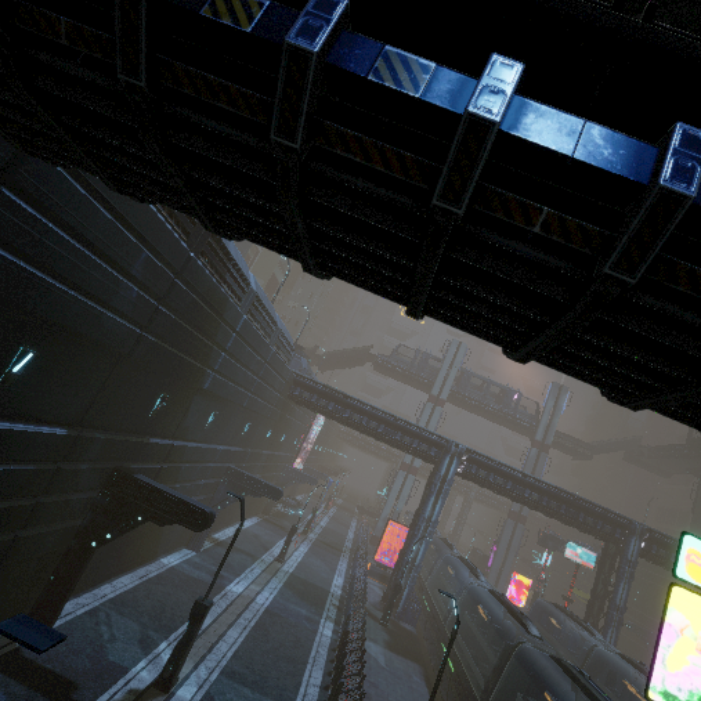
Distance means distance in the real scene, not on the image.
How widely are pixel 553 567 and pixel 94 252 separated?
7411 centimetres

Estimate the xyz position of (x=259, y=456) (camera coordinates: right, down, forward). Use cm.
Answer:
(-653, 776, 3321)

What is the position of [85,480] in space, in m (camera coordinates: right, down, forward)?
(-7.85, 3.87, 14.02)

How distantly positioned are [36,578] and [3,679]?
2.82 metres

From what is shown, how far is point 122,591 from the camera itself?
18510 millimetres

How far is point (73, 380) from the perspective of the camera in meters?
12.1

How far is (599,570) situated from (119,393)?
3393 centimetres

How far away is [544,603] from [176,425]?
27355 millimetres

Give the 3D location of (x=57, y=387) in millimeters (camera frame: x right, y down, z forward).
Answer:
(-7178, 909, 11617)

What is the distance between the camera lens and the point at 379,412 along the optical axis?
1263 inches

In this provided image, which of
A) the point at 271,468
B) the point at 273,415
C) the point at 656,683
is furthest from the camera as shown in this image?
the point at 271,468

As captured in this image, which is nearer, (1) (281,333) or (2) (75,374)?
(2) (75,374)

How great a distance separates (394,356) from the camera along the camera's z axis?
58373 mm

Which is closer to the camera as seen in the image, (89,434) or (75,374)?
(75,374)

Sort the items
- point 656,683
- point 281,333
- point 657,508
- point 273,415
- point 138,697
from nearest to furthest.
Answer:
point 656,683 → point 138,697 → point 281,333 → point 273,415 → point 657,508

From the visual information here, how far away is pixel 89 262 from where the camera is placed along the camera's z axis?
1050 centimetres

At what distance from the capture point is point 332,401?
32923 mm

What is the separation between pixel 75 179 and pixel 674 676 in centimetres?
1244

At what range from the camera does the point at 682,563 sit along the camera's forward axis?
4.68 meters

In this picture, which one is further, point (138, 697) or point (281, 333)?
point (281, 333)

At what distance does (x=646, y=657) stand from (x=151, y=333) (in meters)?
52.7

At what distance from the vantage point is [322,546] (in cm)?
4068

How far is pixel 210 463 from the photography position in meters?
24.2
